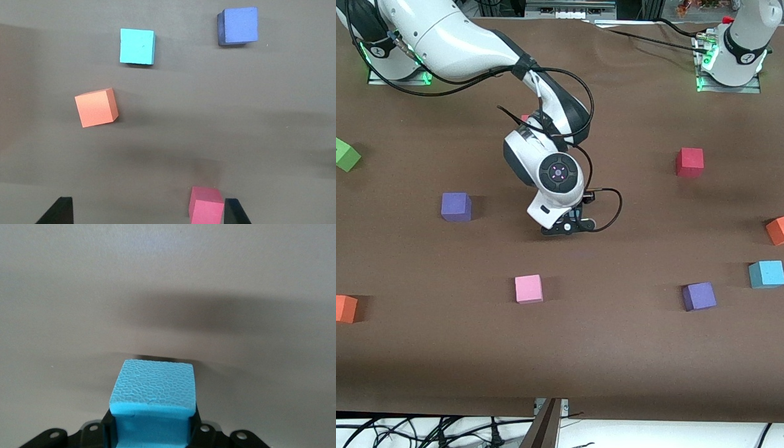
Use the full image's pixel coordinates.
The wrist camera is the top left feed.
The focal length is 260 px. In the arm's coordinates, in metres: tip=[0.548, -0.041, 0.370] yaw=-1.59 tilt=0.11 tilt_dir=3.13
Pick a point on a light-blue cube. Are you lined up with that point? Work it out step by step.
Light-blue cube: pixel (136, 46)
Going straight down, the gripper lands at: (160, 101)
Gap right in the image: about -0.040 m
Gap up in the image: about 0.109 m
Image right, in the arm's axes = (cos(yaw), sin(yaw)) = (cos(-1.59), sin(-1.59)) = (-0.019, -1.000)
Image up, in the arm's axes = (-sin(yaw), cos(yaw)) = (1.000, -0.019)
Move = gap right * image right + gap up * image up = -0.040 * (-0.019, -1.000) + 0.109 * (1.000, -0.019) = (0.110, 0.038) m
New position = tip + move = (0.548, -0.041) + (0.110, 0.038) = (0.658, -0.003) m
Length of the move = sqrt(0.110^2 + 0.038^2) = 0.116 m
Lined up (within 0.02 m)? 0.116 >= 0.02, so no
